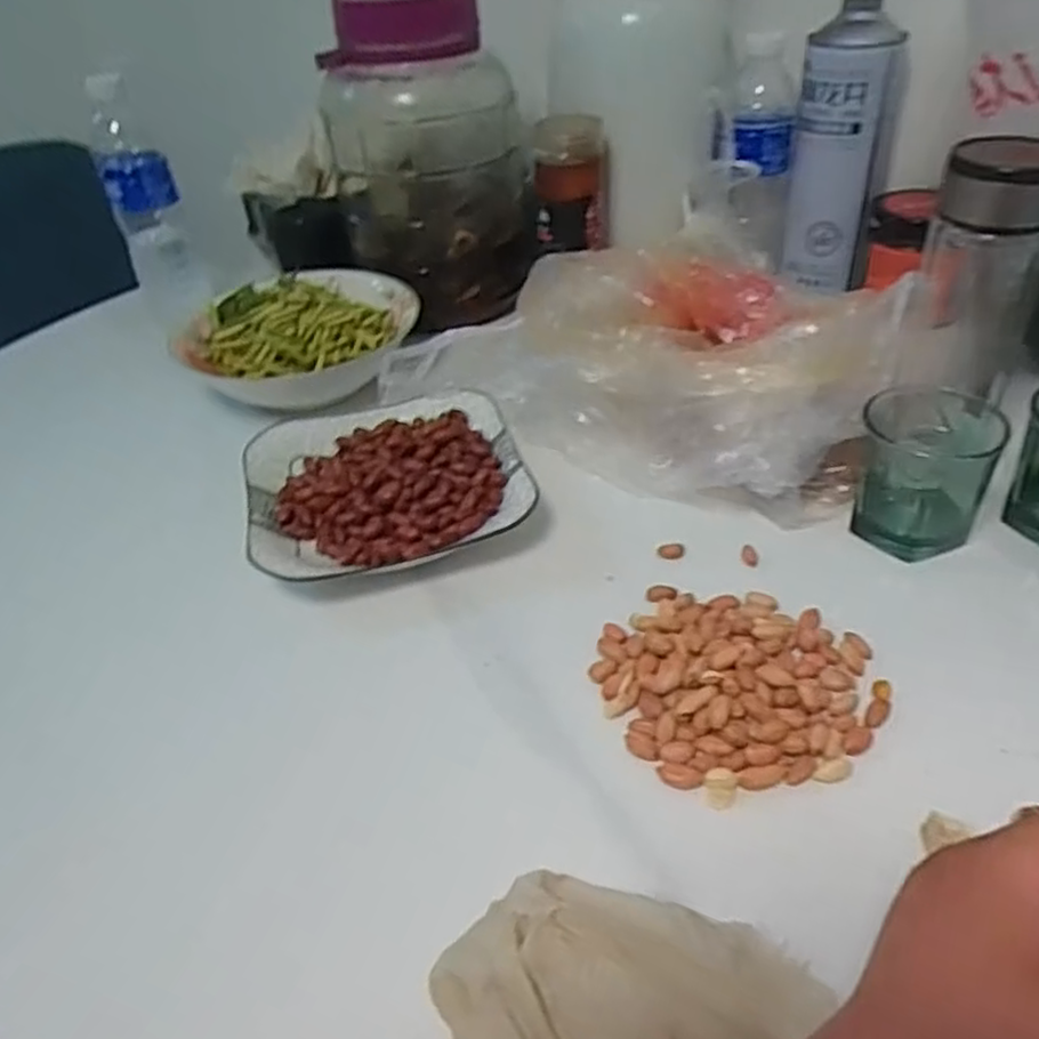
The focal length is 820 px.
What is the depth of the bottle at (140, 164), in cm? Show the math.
Opposite edges: (96, 73), (165, 251)
True size ≈ 18.0 cm
Size in the image = √((165 − 96)² + (251 − 73)²) = 191 px
Depth = focal length × true size / size in the image = 820 × 18.0 / 191 = 77.3 cm
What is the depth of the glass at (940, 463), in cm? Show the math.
Opposite edges: (923, 386), (923, 560)
True size ≈ 10.5 cm
Size in the image = 560 − 386 = 174 px
Depth = focal length × true size / size in the image = 820 × 10.5 / 174 = 49.5 cm
